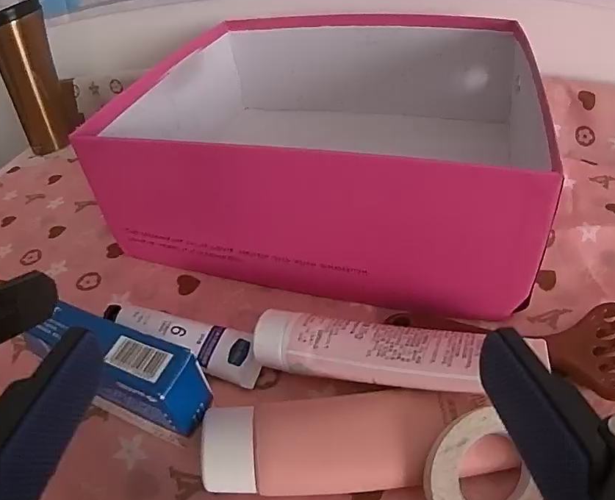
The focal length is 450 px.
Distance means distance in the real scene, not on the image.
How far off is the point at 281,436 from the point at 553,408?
0.427 feet

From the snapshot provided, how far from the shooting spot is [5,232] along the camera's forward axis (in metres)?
0.367

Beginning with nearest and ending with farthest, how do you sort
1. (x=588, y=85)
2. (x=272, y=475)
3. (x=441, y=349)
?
(x=272, y=475), (x=441, y=349), (x=588, y=85)

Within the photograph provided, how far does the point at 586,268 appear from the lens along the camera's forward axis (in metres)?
0.263

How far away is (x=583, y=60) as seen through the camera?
0.353 meters

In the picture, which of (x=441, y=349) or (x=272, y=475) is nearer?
(x=272, y=475)

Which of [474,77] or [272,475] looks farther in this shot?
[474,77]

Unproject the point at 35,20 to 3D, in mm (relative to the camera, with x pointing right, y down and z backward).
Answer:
(-319, -261, -409)

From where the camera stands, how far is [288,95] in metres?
0.455

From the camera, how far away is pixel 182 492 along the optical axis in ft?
0.621

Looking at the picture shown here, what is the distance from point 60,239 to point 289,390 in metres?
0.252

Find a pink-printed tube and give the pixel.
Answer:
(367, 346)

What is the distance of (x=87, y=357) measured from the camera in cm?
9.3

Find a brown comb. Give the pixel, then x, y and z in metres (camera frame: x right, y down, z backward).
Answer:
(602, 346), at (0.163, 0.057, -0.208)

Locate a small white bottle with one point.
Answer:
(190, 339)

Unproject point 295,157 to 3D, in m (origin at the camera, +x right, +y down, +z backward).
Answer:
(-0.006, -0.043, -0.211)

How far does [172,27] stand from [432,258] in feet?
1.421

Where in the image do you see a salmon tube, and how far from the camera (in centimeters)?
(308, 449), 17.7 centimeters

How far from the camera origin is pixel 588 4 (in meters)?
0.317

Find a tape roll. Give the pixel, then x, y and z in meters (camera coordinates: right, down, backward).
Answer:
[484,471], at (0.079, 0.100, -0.174)

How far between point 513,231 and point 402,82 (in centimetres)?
25.6

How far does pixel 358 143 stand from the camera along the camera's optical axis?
402 millimetres
